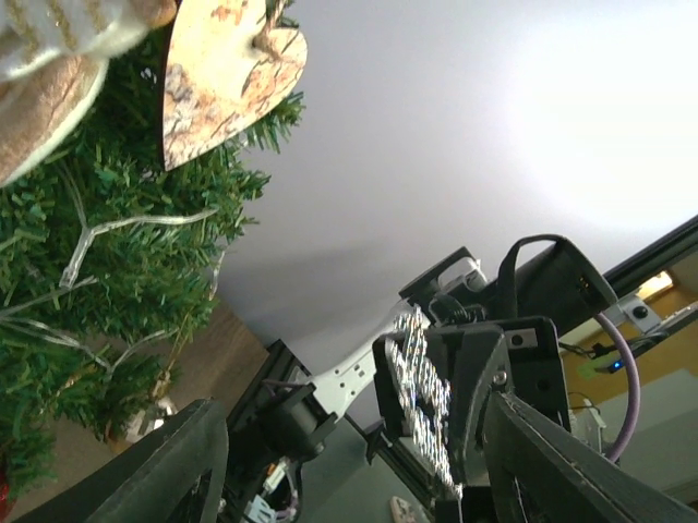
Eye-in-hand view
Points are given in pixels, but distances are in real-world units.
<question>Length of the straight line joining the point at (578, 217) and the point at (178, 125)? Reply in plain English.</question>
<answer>approx 0.764 m</answer>
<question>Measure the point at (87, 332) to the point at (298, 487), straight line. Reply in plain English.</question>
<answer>Around 0.488 m.</answer>
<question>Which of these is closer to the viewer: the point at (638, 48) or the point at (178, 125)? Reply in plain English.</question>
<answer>Should be the point at (178, 125).</answer>
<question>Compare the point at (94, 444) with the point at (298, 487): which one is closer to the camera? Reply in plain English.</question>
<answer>Looks like the point at (94, 444).</answer>
